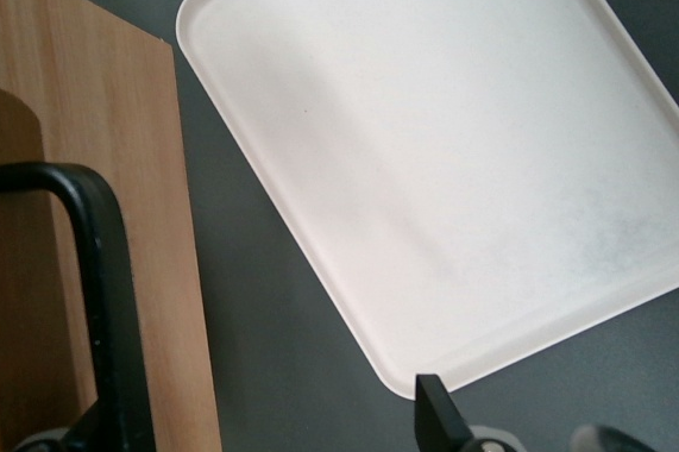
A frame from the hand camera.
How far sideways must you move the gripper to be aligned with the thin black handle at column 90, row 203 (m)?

left 0.044 meters

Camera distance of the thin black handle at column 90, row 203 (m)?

0.115 meters

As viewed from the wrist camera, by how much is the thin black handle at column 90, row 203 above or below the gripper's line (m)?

up 0.063 meters

